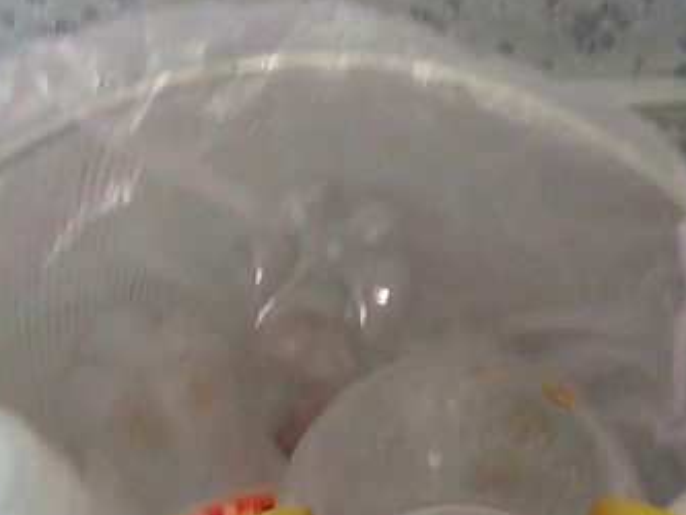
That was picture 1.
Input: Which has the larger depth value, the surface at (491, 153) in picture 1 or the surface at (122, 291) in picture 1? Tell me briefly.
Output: Looks like the surface at (122, 291) in picture 1.
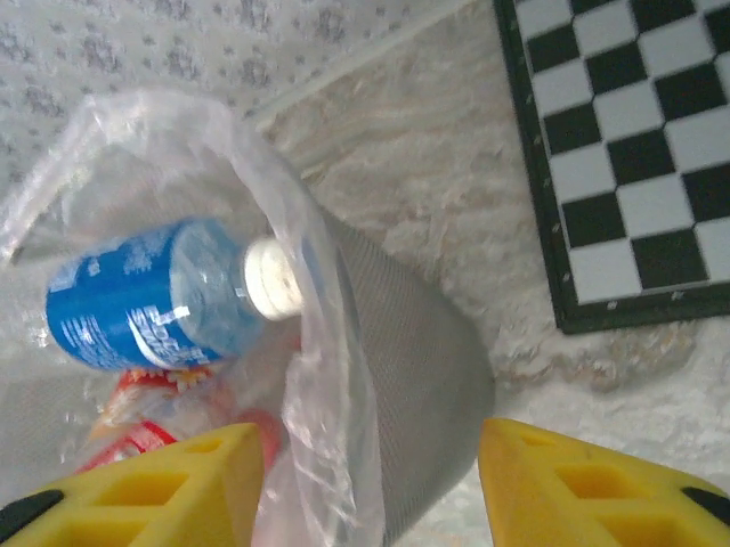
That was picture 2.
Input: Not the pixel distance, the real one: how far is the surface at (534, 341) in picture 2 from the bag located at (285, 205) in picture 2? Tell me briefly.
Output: 29.2 cm
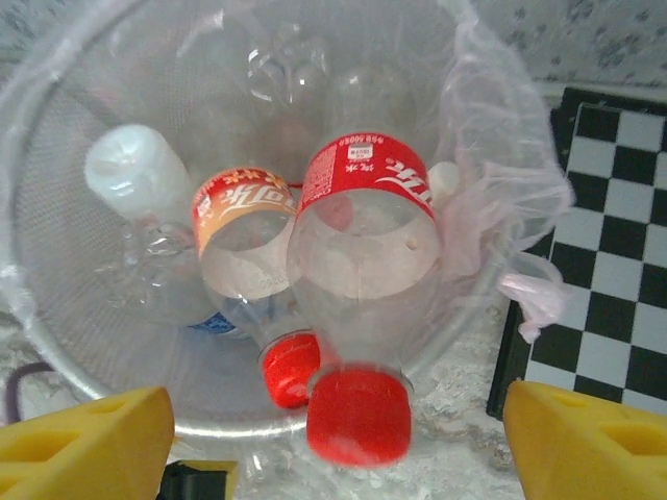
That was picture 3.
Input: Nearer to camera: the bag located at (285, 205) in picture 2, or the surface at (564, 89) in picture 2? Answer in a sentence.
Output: That would be the bag located at (285, 205) in picture 2.
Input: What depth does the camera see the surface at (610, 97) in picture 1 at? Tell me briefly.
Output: 51.8 cm or so.
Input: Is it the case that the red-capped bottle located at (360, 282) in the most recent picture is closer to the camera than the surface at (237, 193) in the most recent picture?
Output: Yes
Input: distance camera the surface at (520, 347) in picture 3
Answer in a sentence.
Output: It's about 37.6 cm away.
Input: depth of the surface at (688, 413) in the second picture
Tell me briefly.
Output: Roughly 31.3 cm from the viewpoint.
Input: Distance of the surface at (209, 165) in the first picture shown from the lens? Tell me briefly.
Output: About 24.1 cm.
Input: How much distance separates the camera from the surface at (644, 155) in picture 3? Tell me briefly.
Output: 40.7 cm from the camera.
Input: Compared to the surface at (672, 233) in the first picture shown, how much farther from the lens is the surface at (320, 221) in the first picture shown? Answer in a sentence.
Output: My estimate is 6.9 cm.
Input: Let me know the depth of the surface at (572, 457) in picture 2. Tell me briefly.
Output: About 7.2 cm.
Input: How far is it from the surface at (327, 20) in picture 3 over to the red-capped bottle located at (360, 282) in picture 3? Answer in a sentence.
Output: That's roughly 15.5 cm.
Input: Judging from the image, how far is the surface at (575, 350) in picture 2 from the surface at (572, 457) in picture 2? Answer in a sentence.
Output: My estimate is 31.7 cm.
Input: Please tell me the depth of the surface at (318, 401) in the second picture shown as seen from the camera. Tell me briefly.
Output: Approximately 12.7 cm.
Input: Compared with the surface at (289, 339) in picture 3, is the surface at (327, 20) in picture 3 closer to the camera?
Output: No
